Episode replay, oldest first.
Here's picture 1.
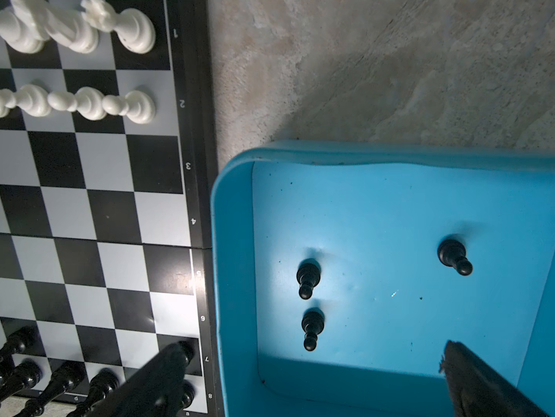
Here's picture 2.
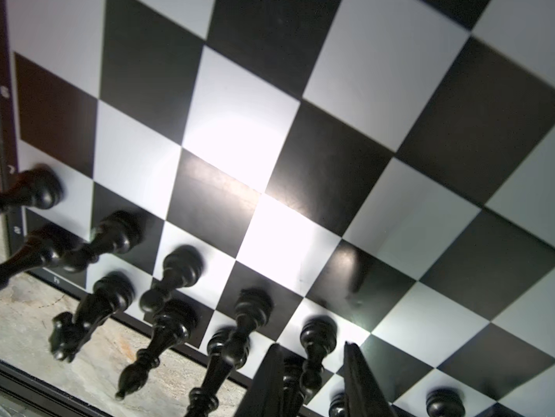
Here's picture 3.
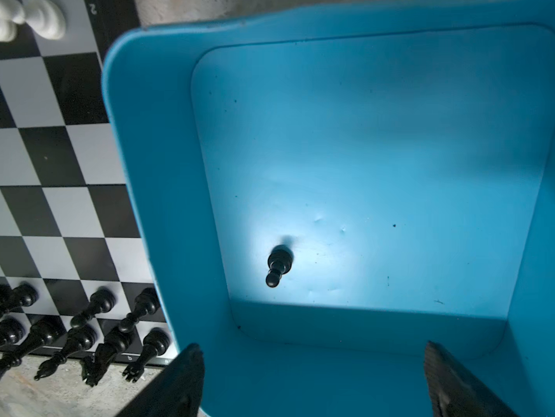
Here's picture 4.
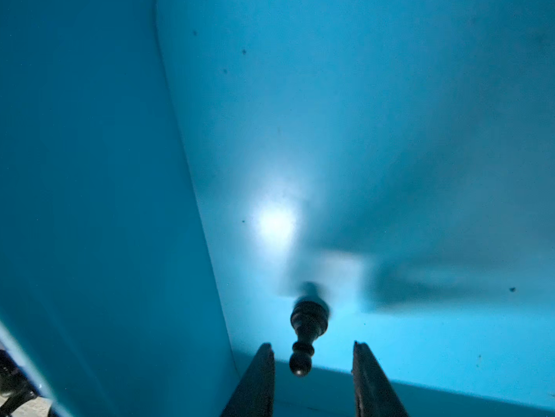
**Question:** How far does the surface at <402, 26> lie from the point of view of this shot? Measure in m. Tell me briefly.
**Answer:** Estimated at 0.059 meters.

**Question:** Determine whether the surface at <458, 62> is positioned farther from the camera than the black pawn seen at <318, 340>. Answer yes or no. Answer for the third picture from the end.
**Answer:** no

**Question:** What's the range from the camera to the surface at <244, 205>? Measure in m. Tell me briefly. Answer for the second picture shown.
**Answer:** 0.099 meters.

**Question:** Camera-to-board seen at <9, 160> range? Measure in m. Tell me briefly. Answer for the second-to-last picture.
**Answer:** The board seen at <9, 160> sits about 0.180 meters away.

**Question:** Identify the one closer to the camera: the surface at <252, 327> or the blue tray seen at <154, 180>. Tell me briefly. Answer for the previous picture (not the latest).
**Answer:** That's the blue tray seen at <154, 180>.

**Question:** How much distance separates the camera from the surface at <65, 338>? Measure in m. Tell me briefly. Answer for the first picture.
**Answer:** 0.220 meters, roughly.

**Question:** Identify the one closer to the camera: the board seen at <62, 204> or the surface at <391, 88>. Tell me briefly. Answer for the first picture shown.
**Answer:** the surface at <391, 88>

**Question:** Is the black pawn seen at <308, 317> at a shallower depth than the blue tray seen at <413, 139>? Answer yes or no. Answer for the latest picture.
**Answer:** no

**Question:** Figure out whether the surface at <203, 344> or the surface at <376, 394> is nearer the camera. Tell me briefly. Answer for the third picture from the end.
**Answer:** the surface at <376, 394>

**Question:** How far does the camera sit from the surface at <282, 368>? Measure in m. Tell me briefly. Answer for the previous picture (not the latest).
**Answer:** Roughly 0.182 meters from the viewpoint.

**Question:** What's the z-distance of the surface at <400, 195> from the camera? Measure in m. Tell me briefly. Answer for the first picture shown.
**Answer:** Roughly 0.148 meters.

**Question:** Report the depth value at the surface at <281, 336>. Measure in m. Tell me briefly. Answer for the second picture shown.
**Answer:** It's 0.122 meters away.

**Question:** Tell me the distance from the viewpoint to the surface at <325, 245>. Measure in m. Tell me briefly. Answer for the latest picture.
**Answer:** 0.093 meters, roughly.

